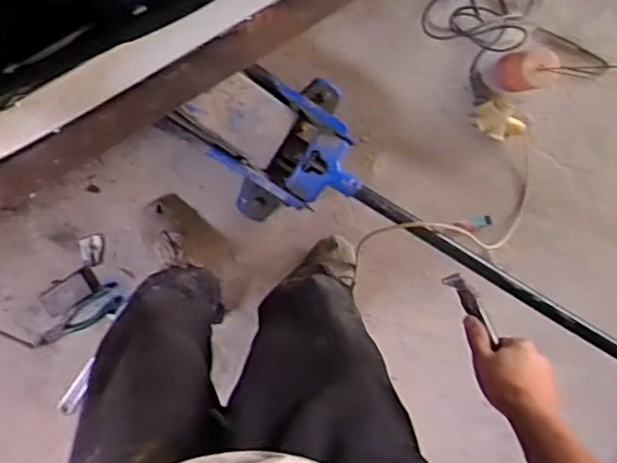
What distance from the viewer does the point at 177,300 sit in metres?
1.118

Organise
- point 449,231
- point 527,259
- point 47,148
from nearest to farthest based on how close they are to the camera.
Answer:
point 47,148 < point 449,231 < point 527,259

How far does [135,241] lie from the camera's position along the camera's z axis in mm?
1307

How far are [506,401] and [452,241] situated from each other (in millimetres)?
593

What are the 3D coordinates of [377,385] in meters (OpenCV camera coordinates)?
(0.077, 0.181, 0.818)

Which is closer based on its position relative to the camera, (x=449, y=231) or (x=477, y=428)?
(x=449, y=231)

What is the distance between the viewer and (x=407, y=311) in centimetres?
154.9

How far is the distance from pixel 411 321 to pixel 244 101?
0.667 metres

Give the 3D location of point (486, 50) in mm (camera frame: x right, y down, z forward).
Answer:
(358, -375, 1342)

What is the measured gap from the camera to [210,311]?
1209 millimetres

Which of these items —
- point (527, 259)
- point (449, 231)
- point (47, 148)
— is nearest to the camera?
point (47, 148)

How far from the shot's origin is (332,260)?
1.355 metres

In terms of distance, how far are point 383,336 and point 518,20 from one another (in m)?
0.744

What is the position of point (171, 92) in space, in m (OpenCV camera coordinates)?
(-0.217, -0.221, 0.976)

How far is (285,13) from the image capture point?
37.31 inches

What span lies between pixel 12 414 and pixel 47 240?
39.6 centimetres

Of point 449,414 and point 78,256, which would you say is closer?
point 78,256

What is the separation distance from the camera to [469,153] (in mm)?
1420

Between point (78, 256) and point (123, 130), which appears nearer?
point (123, 130)

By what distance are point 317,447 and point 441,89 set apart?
3.035 feet

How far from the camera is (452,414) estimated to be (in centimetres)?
154.0

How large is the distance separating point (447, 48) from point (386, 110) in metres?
0.178

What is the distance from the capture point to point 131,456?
0.671 meters
